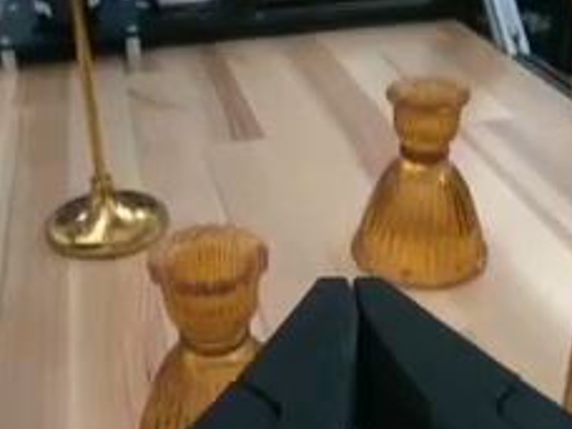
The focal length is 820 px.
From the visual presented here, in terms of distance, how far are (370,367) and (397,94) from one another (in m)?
0.339

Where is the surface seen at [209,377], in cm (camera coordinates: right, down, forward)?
(-2.8, 5.9, 29.7)

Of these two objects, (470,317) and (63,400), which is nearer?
(63,400)

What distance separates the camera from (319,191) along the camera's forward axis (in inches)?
21.01

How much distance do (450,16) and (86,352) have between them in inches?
23.45

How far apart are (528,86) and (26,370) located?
476 millimetres

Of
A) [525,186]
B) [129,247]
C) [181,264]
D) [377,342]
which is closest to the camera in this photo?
[377,342]

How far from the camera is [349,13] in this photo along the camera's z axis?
0.838 meters

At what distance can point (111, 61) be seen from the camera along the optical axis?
773mm

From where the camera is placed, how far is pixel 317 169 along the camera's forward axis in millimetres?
559

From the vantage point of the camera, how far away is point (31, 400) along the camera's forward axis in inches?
14.59

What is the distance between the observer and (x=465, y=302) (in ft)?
1.391

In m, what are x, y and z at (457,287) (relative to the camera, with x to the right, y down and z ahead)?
(0.091, 0.038, 0.435)

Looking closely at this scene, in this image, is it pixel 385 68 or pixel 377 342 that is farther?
pixel 385 68

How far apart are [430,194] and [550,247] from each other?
8.8 centimetres

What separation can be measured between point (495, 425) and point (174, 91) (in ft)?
2.147

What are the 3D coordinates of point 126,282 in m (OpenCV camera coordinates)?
(-0.088, 0.037, 0.450)

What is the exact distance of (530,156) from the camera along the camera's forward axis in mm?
567

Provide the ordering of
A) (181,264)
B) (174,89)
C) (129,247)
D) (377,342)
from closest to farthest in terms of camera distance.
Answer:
(377,342)
(181,264)
(129,247)
(174,89)

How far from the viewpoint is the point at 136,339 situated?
1.332 ft

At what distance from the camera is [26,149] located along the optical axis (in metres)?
0.604

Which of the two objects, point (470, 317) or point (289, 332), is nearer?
point (289, 332)
